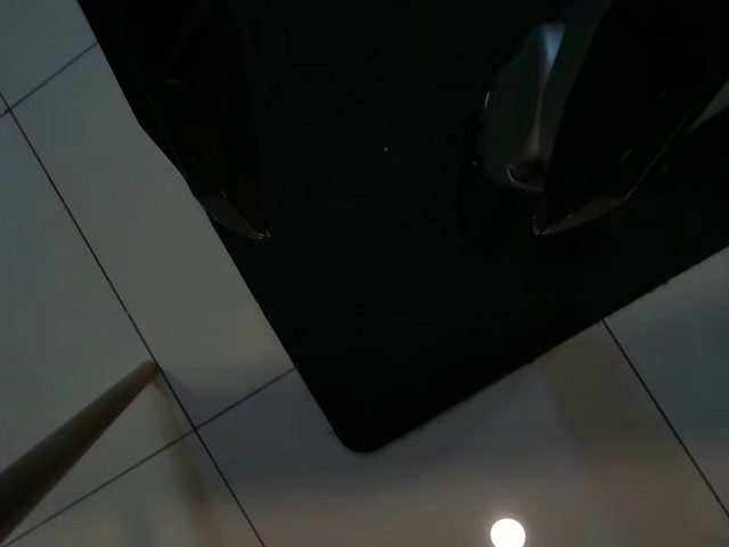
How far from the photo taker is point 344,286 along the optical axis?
2.075 ft

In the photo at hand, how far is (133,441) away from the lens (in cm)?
69.1

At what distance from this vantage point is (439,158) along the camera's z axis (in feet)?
1.980

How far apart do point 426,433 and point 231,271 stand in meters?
0.356

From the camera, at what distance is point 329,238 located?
2.074ft

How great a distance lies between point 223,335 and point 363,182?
29.7 centimetres

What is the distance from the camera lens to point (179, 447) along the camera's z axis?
2.235ft

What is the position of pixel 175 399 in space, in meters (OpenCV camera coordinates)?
(-0.282, 0.173, 0.678)

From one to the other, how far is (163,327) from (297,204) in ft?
0.899

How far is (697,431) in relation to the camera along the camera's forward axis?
57.8cm

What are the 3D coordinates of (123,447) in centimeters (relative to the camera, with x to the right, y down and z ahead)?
(-37.0, 25.1, 69.4)

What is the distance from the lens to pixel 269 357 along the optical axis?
2.141 feet

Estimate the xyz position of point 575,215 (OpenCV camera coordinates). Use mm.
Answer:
(45, -15, 98)

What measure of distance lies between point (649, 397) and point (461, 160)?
0.391m

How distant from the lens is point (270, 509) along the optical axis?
2.186 ft

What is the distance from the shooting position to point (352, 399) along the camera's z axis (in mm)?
639

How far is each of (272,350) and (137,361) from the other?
0.709 ft

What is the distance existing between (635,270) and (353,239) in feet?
1.203
